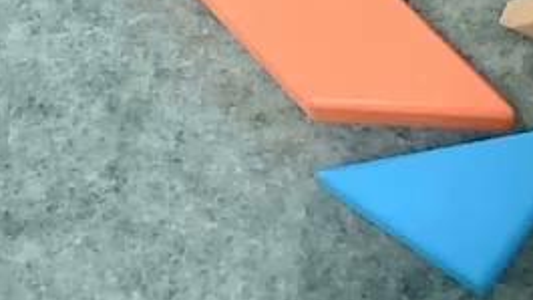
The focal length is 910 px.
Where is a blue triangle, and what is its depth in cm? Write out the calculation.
Pixel: (471, 196)
Opposite edges: (459, 143), (487, 291)
Size in the image = √((487 - 459)² + (291 - 143)²) = 151 px
Real size ≈ 2.5 cm
Distance from the camera = focal length × real size / size in the image = 910 × 2.5 / 151 = 15.1 cm
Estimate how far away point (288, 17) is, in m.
0.159
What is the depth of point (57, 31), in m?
0.173
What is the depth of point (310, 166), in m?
0.161
